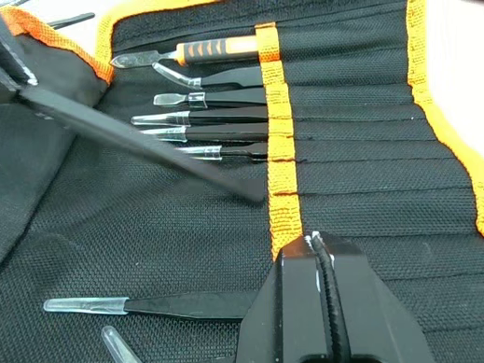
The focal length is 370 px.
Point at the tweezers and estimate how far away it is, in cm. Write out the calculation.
Position in the image: (255, 114)
Edges: (131, 120), (266, 114)
Size in pixels = √((266 - 131)² + (120 - 114)²) = 135 px
True size ≈ 6.0 cm
Depth = focal length × true size / size in pixels = 370 × 6.0 / 135 = 16.4 cm
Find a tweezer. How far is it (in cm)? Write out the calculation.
Position in the image: (245, 97)
Edges: (154, 103), (265, 96)
Size in pixels = √((265 - 154)² + (103 - 96)²) = 111 px
True size ≈ 5.1 cm
Depth = focal length × true size / size in pixels = 370 × 5.1 / 111 = 17.0 cm
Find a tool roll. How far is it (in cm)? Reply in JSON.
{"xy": [84, 218], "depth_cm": 12.6}
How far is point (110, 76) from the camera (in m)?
0.186
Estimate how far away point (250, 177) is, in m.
0.131
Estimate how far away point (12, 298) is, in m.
0.105
